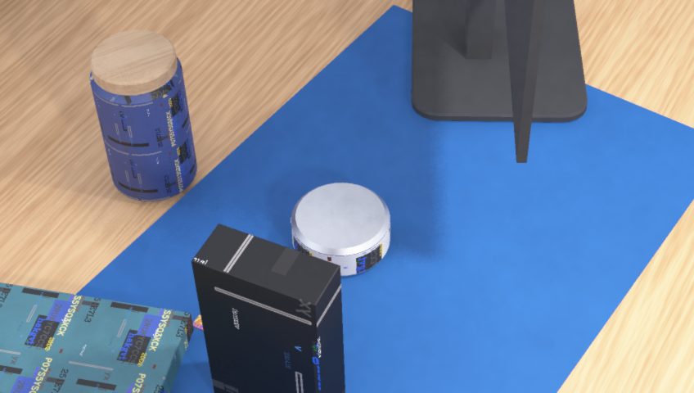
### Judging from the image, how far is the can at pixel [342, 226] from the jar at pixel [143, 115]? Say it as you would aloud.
nineteen centimetres

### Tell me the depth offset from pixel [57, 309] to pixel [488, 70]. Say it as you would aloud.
twenty-two centimetres

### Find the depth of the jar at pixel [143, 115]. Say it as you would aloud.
one hundred three centimetres

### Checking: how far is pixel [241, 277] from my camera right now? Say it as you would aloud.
eighty-three centimetres

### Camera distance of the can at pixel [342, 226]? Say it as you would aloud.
one hundred three centimetres

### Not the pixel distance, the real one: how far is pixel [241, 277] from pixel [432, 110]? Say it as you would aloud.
forty centimetres

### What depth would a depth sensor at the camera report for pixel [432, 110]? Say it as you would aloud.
one hundred seventeen centimetres

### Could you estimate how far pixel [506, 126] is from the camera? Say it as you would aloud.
one hundred seventeen centimetres

